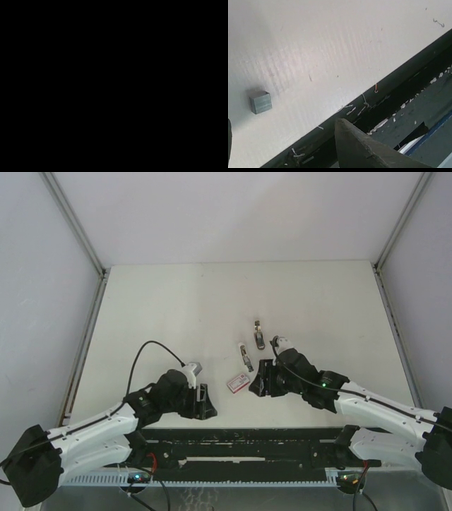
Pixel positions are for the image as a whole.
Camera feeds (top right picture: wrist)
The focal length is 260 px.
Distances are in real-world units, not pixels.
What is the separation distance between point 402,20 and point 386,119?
0.092 meters

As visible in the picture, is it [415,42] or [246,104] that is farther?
[415,42]

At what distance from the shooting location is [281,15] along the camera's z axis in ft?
0.539

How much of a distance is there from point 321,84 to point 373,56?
5.9cm

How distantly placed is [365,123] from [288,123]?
0.096 m

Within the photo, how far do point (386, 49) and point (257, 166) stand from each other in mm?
147

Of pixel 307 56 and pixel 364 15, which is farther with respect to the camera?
pixel 364 15

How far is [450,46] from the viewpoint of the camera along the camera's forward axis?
1.137 ft

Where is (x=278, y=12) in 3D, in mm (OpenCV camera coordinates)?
(-39, -46, 163)

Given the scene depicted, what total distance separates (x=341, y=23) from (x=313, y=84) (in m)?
0.051

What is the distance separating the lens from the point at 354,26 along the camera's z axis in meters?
0.210

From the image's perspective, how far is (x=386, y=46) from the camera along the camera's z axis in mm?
241

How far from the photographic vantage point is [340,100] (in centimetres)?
21.6

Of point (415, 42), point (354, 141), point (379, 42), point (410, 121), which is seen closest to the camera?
point (354, 141)

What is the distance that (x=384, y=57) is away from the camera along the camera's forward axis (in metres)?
0.243

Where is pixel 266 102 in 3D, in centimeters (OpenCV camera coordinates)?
(-4.9, 1.2, 16.8)

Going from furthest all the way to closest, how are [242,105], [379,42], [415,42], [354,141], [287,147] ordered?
1. [415,42]
2. [379,42]
3. [287,147]
4. [242,105]
5. [354,141]

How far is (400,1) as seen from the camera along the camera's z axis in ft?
0.788

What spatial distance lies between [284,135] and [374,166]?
11.3 cm

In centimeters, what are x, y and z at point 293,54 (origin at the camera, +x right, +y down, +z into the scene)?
(-3.2, -2.0, 17.6)

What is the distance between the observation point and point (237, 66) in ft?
0.493

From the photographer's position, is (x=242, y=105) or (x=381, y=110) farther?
(x=381, y=110)

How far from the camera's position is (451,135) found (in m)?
0.354
